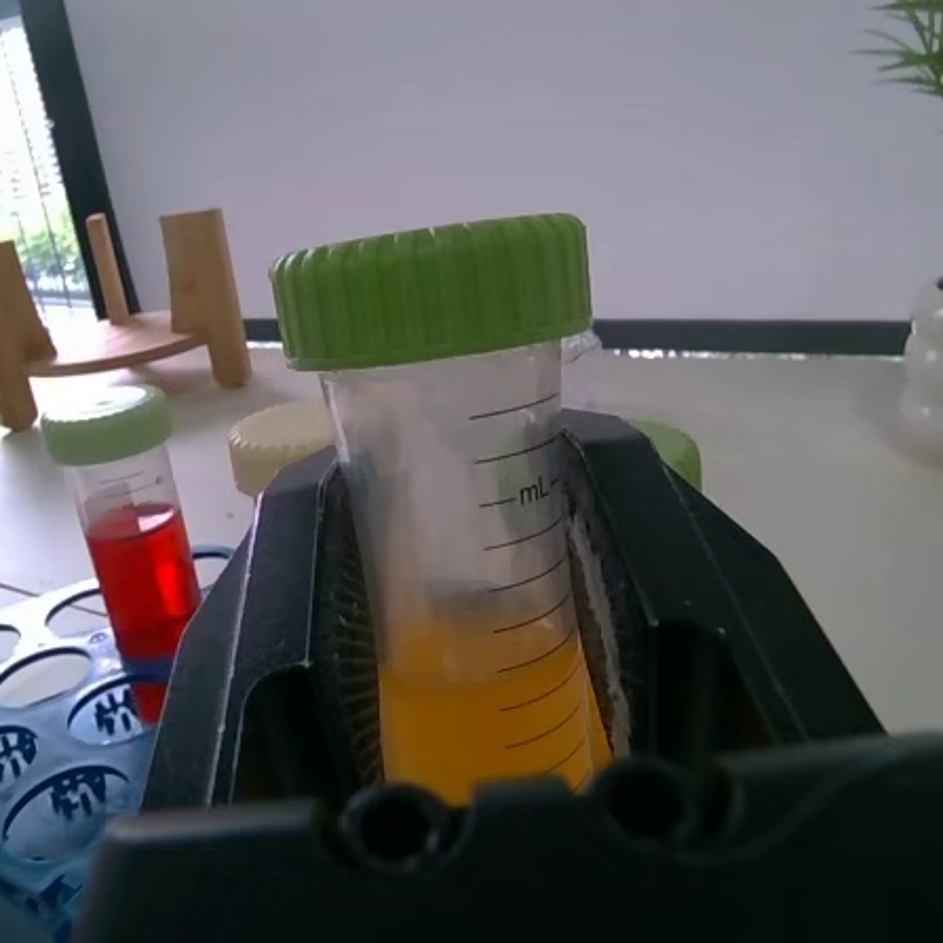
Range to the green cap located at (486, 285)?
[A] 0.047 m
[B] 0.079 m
[B]

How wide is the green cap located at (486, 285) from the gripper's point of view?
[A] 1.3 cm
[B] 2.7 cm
[A]

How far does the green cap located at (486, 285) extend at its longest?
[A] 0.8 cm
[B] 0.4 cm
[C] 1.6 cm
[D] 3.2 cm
[D]

